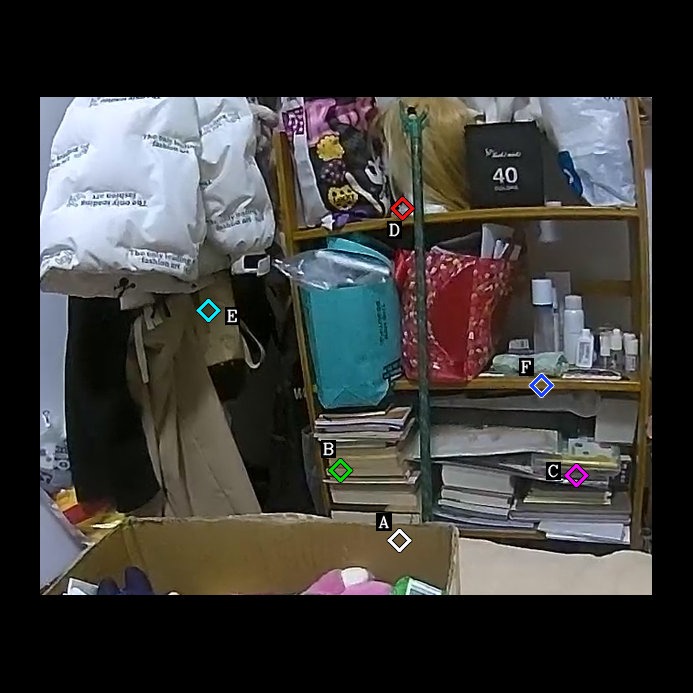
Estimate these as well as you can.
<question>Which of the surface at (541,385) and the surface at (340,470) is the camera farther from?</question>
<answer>the surface at (340,470)</answer>
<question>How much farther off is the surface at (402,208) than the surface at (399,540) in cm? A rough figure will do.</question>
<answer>roughly 79 centimeters</answer>
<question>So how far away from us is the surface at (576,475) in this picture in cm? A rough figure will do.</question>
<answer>roughly 104 centimeters</answer>
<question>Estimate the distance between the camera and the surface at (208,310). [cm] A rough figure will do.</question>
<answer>roughly 120 centimeters</answer>
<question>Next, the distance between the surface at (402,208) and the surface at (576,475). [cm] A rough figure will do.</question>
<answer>roughly 64 centimeters</answer>
